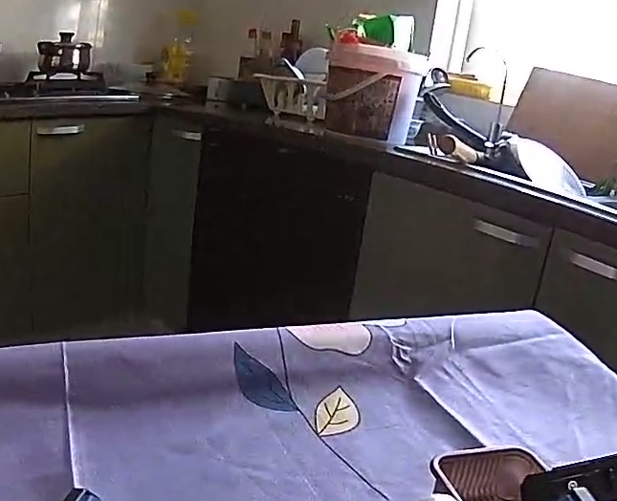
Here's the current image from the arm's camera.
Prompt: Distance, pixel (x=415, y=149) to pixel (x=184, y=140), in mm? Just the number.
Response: 729

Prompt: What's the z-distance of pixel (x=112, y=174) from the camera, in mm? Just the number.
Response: 1739

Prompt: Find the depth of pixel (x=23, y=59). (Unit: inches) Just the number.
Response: 74.1

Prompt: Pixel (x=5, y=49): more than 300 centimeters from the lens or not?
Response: No

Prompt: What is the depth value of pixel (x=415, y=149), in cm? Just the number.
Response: 125.0

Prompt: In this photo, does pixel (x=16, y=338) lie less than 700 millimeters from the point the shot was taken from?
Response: No

